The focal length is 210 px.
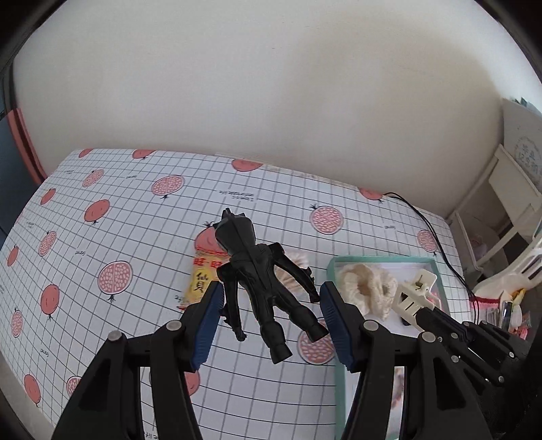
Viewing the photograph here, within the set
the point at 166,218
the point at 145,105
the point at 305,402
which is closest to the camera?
the point at 305,402

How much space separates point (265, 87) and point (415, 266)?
0.47 meters

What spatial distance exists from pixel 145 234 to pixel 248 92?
0.36 meters

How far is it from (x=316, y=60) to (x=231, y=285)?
42.9 centimetres

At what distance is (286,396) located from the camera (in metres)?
0.20

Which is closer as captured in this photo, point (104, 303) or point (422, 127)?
point (104, 303)

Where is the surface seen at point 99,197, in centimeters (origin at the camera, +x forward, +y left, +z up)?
(34.5, 38.3, 7.8)

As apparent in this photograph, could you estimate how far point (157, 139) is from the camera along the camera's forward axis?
1.627ft

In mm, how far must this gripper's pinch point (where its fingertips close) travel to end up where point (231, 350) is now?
155

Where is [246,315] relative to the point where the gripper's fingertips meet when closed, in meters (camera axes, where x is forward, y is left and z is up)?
(0.126, 0.030, -0.073)

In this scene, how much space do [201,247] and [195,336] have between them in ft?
0.81

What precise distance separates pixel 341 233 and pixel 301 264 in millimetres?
118

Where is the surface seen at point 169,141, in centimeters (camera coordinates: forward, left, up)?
(49.9, 28.6, 25.9)

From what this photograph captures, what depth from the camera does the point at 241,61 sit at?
12.75 inches

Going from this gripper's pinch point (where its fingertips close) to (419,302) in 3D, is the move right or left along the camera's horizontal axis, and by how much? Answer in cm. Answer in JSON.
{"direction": "right", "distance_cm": 13.8}

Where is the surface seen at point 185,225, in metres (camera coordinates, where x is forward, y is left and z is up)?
(0.329, 0.142, 0.011)

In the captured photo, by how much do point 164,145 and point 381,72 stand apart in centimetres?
58.4

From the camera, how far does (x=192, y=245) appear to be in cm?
30.9

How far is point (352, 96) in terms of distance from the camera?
13.49 inches

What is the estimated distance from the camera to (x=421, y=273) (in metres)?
0.16

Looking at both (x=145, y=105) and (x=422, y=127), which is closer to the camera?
(x=422, y=127)

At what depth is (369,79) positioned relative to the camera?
30.2 cm

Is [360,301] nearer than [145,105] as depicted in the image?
Yes

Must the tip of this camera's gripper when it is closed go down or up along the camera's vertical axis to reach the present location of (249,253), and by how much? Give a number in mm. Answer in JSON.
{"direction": "up", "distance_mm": 23}

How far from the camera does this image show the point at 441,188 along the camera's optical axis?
44.1cm

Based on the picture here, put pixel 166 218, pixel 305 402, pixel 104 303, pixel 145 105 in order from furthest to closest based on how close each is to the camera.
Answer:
pixel 145 105, pixel 166 218, pixel 104 303, pixel 305 402

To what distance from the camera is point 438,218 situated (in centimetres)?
42.4
